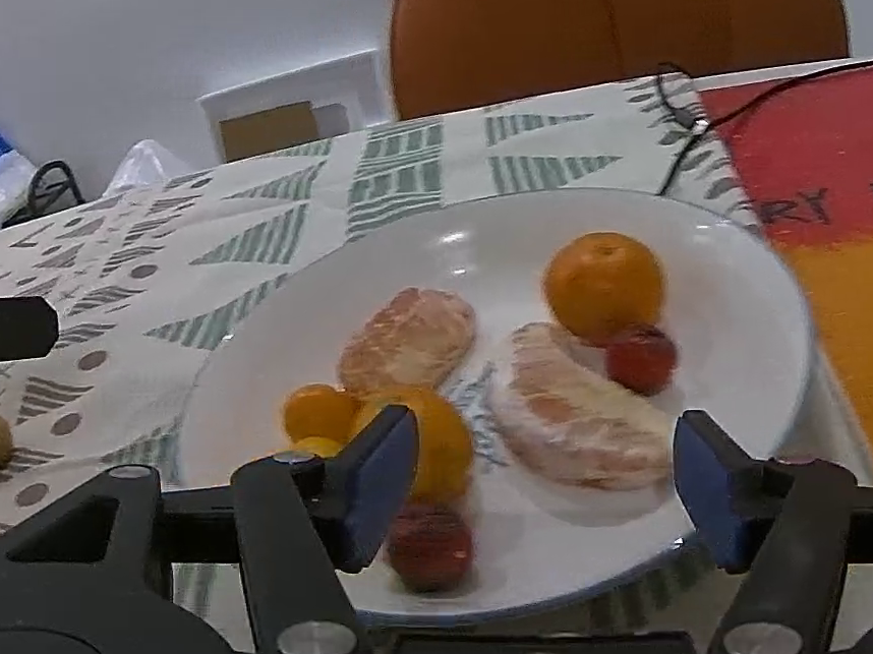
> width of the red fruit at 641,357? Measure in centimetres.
Approximately 2.3 cm.
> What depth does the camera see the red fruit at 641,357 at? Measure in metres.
Approximately 0.242 m.
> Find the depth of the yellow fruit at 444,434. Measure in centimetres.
Approximately 21.4 cm.
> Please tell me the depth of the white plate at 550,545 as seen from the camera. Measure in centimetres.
Approximately 20.0 cm.
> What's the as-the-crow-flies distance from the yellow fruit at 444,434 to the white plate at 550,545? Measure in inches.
Approximately 1.7 in.
